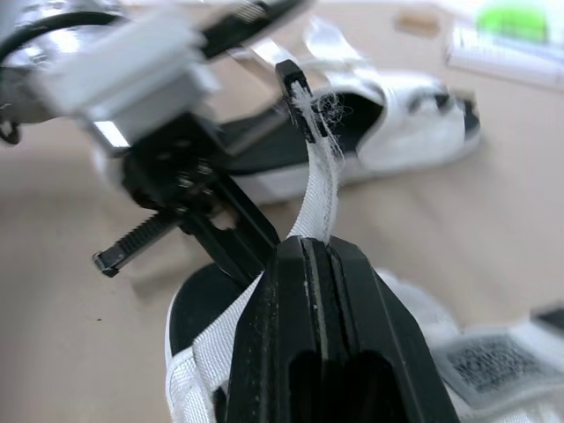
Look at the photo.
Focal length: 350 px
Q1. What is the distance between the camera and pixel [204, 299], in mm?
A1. 164 mm

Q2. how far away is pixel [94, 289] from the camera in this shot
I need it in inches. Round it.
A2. 7 in

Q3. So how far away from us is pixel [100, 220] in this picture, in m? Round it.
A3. 0.22 m

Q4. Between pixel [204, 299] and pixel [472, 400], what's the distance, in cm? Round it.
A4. 12 cm

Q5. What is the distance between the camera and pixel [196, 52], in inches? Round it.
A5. 4 in

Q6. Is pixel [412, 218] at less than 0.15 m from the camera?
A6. no

